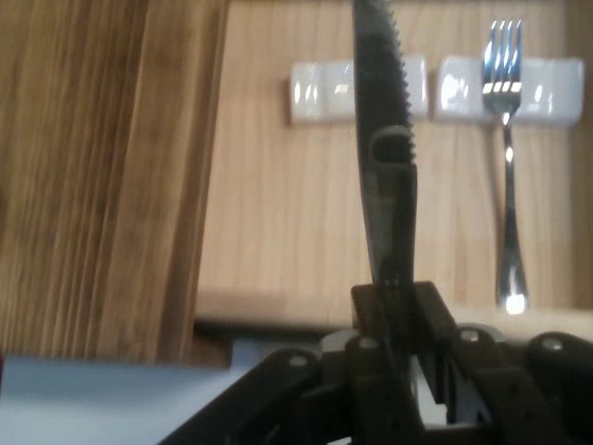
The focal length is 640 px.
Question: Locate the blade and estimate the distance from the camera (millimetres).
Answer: (379, 75), 166 millimeters

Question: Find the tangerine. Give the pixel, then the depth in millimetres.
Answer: tangerine not visible

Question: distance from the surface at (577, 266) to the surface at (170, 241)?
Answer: about 282 millimeters

